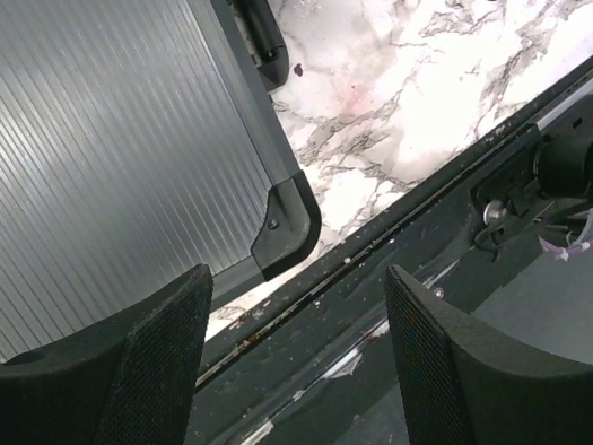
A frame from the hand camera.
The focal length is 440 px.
(1) Distance from camera: which is greater, the spot at pixel (277, 269) or the spot at pixel (166, 6)?
Solution: the spot at pixel (277, 269)
(2) Distance from camera: which is greater, the spot at pixel (49, 270) or the spot at pixel (410, 186)?
Solution: the spot at pixel (410, 186)
(3) Distance from camera: which is greater, the spot at pixel (197, 211) or the spot at pixel (433, 72)?
Solution: the spot at pixel (433, 72)
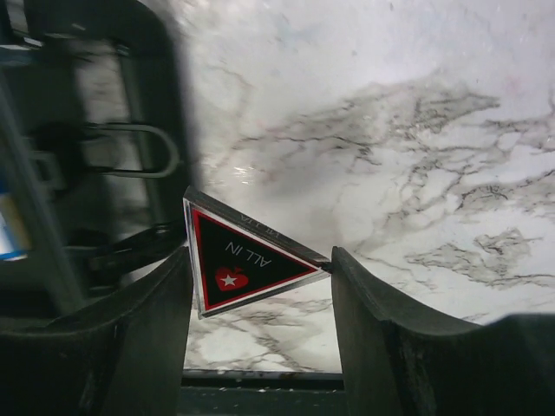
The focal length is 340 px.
(4) Distance from camera: which is greater, the spot at pixel (319, 324) or the spot at pixel (223, 112)?
Solution: the spot at pixel (319, 324)
(5) Distance from camera: which is greater, the spot at pixel (424, 187) or the spot at pixel (253, 399)?
Solution: the spot at pixel (253, 399)
